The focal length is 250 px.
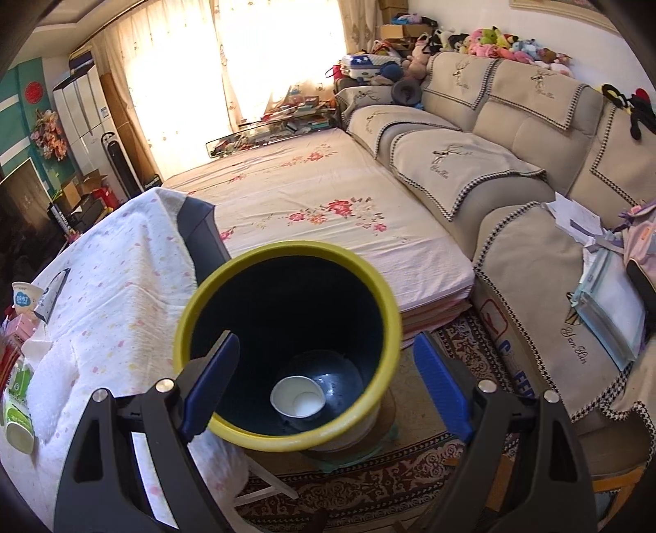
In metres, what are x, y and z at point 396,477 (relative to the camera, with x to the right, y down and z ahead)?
(0.219, 0.640, 0.554)

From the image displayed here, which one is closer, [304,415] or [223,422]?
[223,422]

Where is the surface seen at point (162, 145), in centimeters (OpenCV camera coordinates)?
(-175.1, -133.3, 206.0)

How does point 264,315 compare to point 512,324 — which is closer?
point 264,315

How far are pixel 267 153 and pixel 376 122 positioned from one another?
96.6cm

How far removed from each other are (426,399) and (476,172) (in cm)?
80.5

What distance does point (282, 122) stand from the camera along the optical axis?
2071 millimetres

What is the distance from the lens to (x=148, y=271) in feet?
0.933

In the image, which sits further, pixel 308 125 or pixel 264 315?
pixel 308 125

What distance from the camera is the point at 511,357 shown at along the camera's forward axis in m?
0.630

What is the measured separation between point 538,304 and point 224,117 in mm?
2821

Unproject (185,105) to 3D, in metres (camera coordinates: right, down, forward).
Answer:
(-1.425, -1.665, 1.881)

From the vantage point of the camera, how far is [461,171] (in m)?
0.767

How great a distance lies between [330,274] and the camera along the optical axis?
0.299m

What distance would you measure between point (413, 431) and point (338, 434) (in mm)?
689

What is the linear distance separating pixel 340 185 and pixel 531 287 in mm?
1075

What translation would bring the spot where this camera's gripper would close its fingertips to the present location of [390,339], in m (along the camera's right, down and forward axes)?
(0.054, 0.024, 0.074)

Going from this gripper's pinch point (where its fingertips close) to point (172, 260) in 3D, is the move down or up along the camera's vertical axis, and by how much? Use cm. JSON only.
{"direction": "up", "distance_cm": 4.8}

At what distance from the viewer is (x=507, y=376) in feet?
2.236

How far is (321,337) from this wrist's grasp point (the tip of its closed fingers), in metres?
0.258

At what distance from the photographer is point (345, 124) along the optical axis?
1976 millimetres

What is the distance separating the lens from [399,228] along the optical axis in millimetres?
1009

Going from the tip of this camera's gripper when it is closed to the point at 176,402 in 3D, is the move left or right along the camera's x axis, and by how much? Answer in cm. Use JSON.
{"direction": "left", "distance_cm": 5.0}

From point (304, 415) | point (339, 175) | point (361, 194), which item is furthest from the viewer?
point (339, 175)

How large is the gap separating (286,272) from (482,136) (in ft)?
4.657

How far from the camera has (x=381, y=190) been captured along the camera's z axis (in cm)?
123.0

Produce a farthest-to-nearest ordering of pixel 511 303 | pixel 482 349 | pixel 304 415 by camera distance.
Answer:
pixel 482 349, pixel 511 303, pixel 304 415
